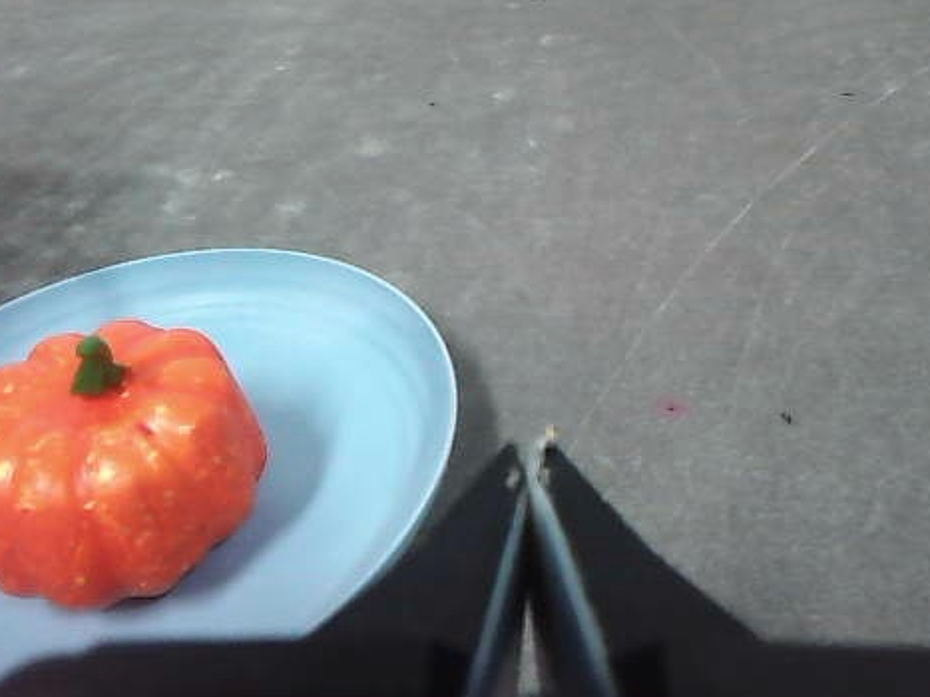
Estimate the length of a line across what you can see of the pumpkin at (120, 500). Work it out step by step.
True span ≈ 7.9 cm
Edges: (71, 332), (148, 596)
Span in pixels = √((148 − 71)² + (596 − 332)²) = 275 px
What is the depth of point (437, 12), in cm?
62.1
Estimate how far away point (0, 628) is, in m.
0.247
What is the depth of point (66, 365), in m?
0.248
